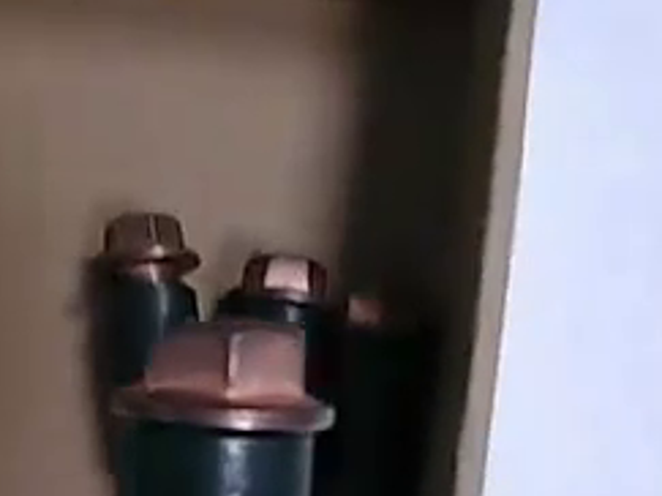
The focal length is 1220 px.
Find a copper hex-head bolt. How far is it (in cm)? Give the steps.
Location: (143, 238)
Edges: (104, 245), (186, 245)
Span in pixels = 186 - 104 = 82 px
Actual span ~ 1.6 cm
Distance from the camera = focal length * actual span / span in pixels = 1220 * 1.6 / 82 = 23.8 cm
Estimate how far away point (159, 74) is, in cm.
26.0
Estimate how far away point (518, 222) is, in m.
0.248
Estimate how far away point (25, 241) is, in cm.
25.6
